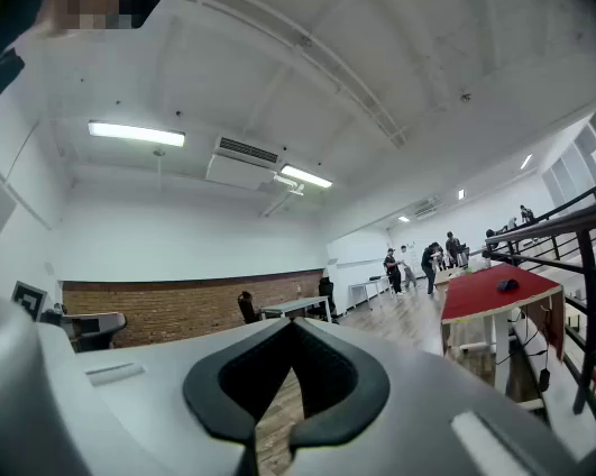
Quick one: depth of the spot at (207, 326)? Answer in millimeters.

2240 mm

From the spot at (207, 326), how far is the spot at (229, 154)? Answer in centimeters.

244.0 cm

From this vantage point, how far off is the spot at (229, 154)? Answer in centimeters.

181.8 cm

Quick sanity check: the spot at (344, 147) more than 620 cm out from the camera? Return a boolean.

false

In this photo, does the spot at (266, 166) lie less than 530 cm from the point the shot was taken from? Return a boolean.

true

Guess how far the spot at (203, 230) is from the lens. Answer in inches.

102.4 in

